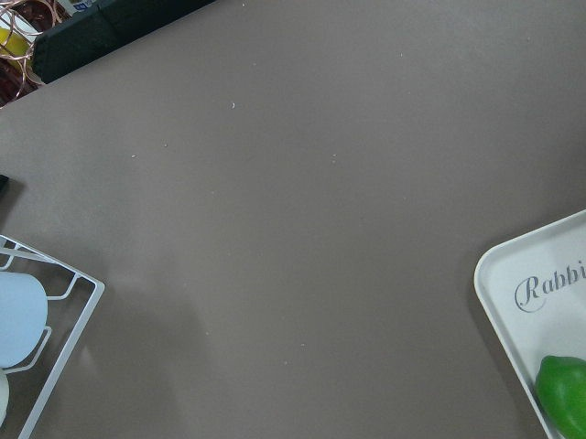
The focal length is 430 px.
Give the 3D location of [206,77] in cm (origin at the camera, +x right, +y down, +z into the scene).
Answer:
(-9.4, -15.7, 46.2)

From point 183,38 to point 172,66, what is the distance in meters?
0.04

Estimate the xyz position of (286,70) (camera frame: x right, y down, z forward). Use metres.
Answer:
(-0.008, -0.160, 0.450)

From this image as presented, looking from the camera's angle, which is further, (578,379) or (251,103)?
(251,103)

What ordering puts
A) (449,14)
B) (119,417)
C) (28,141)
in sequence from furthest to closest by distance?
(28,141) > (449,14) > (119,417)

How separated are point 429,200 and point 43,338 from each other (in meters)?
0.40

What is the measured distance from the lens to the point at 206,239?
0.42 m

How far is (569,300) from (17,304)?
0.44m

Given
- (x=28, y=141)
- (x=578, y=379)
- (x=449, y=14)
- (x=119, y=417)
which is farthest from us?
(x=28, y=141)

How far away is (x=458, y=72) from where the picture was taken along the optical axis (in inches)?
16.66

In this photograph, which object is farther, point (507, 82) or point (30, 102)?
point (30, 102)

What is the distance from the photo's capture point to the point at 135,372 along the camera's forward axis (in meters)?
0.40

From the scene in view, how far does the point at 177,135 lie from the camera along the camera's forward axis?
45.0 centimetres

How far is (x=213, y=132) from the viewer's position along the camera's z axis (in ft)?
1.46

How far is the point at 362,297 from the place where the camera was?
38.6 cm

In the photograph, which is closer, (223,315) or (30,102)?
(223,315)

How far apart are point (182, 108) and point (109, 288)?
0.20 meters

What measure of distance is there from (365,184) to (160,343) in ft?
0.81

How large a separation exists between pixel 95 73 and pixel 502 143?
439mm

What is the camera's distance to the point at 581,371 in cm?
31.1

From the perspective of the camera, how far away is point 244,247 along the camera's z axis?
41.2 cm

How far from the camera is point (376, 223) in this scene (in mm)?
400

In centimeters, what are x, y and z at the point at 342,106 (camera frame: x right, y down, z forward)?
(5.0, -11.7, 43.2)
